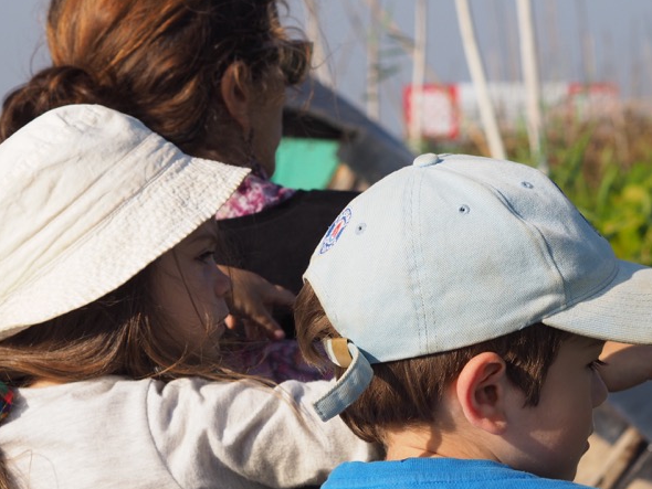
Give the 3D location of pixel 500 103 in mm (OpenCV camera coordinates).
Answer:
(1149, -934, 17195)

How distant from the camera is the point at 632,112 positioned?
14.7m

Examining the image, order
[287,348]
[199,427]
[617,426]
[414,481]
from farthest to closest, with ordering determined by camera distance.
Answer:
[617,426]
[287,348]
[199,427]
[414,481]

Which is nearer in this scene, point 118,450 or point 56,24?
point 118,450

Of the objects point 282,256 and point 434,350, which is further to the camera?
point 282,256

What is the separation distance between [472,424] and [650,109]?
1255cm

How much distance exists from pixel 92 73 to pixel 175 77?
130 mm

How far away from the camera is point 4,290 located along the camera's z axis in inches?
122

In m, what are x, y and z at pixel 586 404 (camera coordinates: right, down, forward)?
(0.26, 0.16, 2.57)

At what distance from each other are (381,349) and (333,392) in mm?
126

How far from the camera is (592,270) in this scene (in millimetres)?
2511

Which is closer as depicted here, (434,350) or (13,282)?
(434,350)

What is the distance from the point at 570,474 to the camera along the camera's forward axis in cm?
257

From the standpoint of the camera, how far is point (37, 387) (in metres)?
3.04

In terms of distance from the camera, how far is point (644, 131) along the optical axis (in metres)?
14.2

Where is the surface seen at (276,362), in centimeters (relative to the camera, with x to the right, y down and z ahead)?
(-7, 16, 344)

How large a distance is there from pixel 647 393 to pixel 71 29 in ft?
6.54

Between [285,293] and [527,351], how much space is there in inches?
47.1

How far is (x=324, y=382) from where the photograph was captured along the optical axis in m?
3.00

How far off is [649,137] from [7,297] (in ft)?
35.6

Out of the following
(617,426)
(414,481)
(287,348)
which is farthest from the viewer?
(617,426)

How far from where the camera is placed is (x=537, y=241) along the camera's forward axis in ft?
7.92

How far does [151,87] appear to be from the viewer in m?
3.93
